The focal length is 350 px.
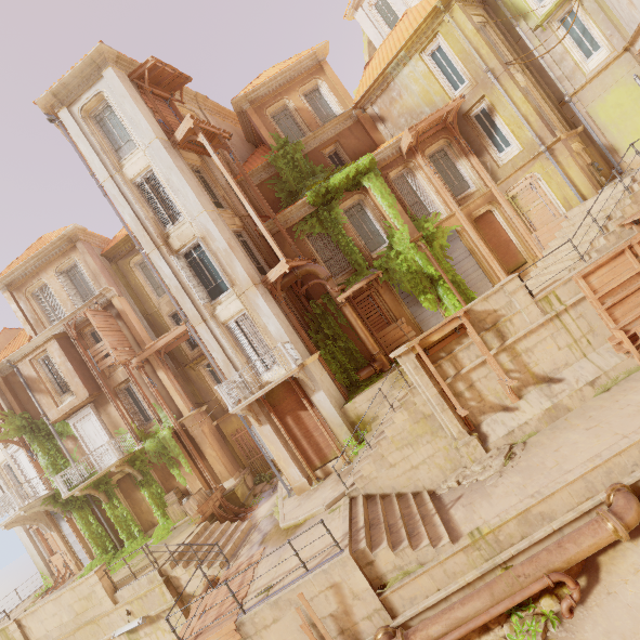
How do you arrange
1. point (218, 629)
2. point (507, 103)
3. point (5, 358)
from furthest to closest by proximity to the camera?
point (5, 358), point (507, 103), point (218, 629)

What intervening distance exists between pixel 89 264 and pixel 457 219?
20.0 m

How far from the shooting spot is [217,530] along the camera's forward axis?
1495cm

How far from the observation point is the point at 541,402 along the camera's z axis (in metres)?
11.1

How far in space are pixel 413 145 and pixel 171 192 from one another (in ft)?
38.3

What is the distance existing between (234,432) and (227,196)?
43.0 ft

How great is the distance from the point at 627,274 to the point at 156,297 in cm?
2265

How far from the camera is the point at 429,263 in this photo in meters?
16.7

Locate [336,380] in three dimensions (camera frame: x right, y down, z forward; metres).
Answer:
(0.72, 2.67, 15.05)

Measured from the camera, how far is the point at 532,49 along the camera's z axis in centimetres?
1722

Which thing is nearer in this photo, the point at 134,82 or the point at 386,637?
the point at 386,637

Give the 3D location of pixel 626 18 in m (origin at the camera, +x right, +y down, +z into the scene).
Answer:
(12.72, -12.45, 14.53)

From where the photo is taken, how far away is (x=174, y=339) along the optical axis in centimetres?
2008

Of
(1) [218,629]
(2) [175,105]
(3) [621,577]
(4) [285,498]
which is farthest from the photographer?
(2) [175,105]

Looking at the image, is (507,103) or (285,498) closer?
(285,498)

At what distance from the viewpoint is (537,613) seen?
299 inches

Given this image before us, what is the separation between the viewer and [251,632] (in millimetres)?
8739

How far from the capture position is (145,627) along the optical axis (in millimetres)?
12967

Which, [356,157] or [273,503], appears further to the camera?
[356,157]

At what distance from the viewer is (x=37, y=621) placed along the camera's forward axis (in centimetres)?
1436

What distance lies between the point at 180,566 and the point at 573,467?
1356 cm

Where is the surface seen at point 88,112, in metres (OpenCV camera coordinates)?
(-10.50, -9.41, 16.22)

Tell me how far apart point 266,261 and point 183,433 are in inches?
412
